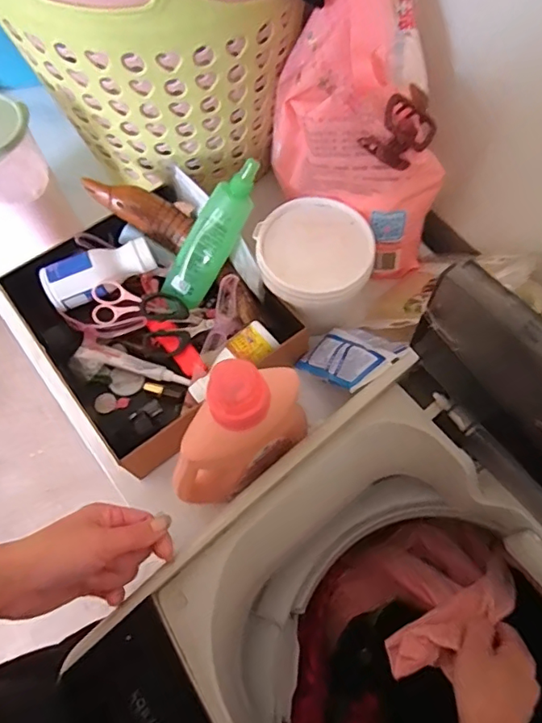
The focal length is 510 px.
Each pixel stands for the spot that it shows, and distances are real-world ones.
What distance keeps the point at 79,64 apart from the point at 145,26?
0.313ft

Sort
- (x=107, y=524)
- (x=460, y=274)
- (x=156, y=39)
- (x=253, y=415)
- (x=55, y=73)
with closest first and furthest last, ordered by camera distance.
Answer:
(x=460, y=274) < (x=253, y=415) < (x=107, y=524) < (x=156, y=39) < (x=55, y=73)

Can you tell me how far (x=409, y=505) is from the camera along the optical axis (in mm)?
582

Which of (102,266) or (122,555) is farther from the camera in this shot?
(102,266)

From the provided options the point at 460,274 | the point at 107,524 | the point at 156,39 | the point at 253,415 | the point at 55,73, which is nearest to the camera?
the point at 460,274

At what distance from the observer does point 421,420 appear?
0.47 m

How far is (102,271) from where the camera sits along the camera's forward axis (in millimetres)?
607

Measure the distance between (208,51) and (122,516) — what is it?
438 millimetres

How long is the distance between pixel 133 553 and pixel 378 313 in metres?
0.39

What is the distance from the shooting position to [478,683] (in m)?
0.43

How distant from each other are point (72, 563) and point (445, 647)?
0.34 m

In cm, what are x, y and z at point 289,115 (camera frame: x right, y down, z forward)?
(2.1, -25.9, 53.7)

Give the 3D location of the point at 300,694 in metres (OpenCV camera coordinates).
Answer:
(0.033, 0.363, 0.564)

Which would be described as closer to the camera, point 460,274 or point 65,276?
point 460,274

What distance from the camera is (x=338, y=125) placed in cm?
50.3

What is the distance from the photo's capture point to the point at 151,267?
631 mm

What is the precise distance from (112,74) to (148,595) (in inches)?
19.32

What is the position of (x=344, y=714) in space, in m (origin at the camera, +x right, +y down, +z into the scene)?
(0.094, 0.442, 0.645)

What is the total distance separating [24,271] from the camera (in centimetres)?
61.4

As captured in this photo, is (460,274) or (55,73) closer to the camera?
(460,274)

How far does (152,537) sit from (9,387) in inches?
45.92

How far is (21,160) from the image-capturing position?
23.21 inches

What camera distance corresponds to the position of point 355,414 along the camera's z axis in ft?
1.53
